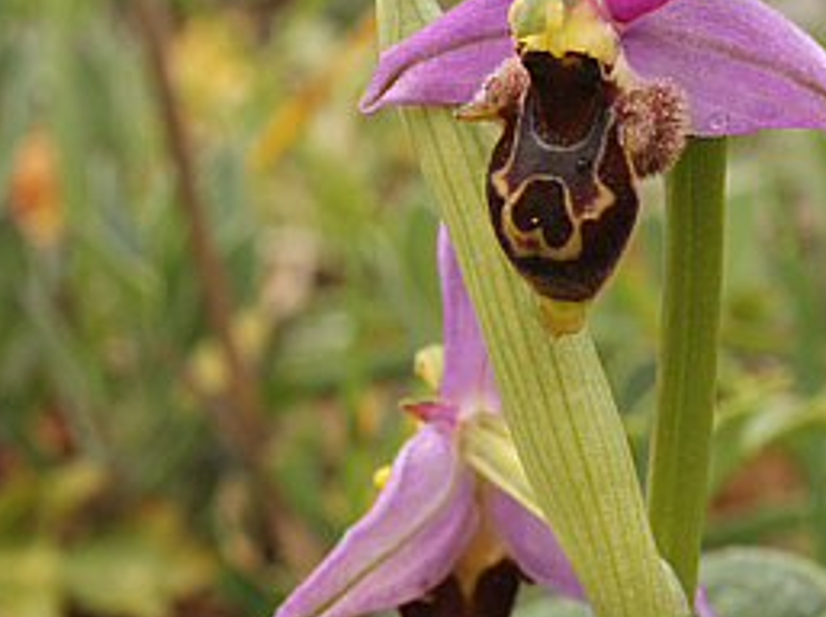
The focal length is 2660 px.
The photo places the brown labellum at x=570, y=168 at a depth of 0.12 m.
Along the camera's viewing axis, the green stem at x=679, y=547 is 0.13 m out.
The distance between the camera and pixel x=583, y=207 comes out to 0.12 m.
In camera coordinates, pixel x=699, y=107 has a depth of 0.12 m.
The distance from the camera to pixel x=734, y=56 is 0.12 m.
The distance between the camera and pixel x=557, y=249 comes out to 0.12 m.
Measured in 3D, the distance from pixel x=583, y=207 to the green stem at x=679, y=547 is 0.02 m.
